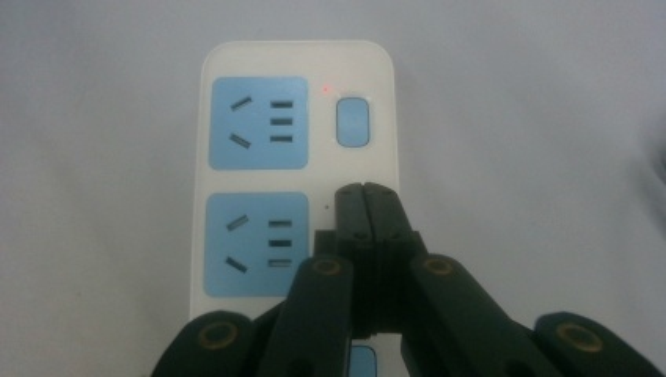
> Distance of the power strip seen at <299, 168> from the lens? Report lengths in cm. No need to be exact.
I'd say 12 cm.
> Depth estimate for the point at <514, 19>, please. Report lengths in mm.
It's about 158 mm away.
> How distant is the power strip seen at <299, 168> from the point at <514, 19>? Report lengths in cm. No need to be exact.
About 13 cm, straight-line.
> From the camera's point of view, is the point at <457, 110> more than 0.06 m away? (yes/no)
yes
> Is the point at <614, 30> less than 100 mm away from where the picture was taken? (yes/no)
no
